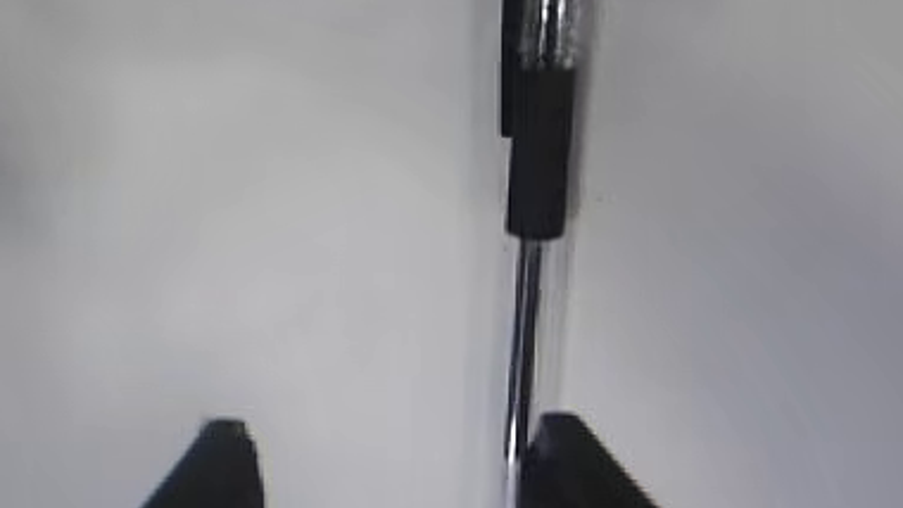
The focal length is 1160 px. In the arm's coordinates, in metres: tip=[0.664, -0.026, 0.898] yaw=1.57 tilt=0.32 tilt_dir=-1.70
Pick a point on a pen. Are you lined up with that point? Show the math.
Pen: pixel (535, 191)
Where the gripper would land: (528, 171)
Gap right in the picture ≈ 0.001 m
Gap up in the picture ≈ -0.003 m
Picture right, in the arm's axes = (cos(yaw), sin(yaw)) = (cos(1.57), sin(1.57)) = (0.001, 1.000)
Picture up, in the arm's axes = (-sin(yaw), cos(yaw)) = (-1.000, 0.001)
Move = gap right · picture right + gap up · picture up = 0.001 · (0.001, 1.000) + (-0.003) · (-1.000, 0.001) = (0.003, 0.001) m
Goal = tip + move = (0.664, -0.026) + (0.003, 0.001) = (0.667, -0.025) m
Length of the move = √(0.003² + 0.001²) = 0.003 m
Lined up (within 0.02 m)? 0.003 < 0.02, so yes
